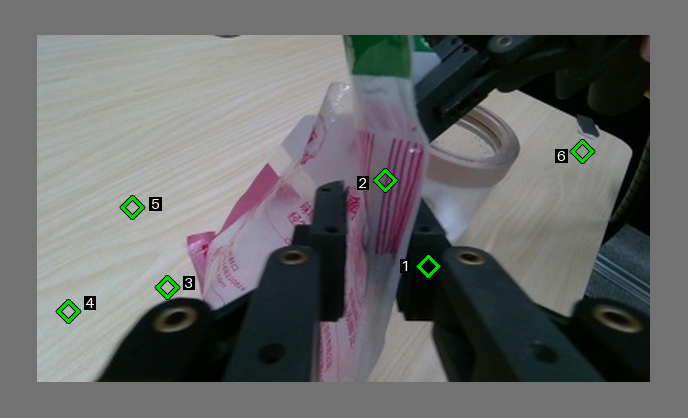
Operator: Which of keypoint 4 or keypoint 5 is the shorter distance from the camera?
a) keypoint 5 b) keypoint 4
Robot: b
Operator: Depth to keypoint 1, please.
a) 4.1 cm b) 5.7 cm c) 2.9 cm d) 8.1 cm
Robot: d
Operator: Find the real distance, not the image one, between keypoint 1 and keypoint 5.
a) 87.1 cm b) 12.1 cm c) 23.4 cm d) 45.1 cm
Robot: c
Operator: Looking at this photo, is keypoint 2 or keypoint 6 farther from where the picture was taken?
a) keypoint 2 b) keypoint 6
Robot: b
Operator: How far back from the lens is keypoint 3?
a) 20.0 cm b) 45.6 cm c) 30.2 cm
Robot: a
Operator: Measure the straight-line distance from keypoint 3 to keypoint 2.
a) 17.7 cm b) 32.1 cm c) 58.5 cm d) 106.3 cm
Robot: a
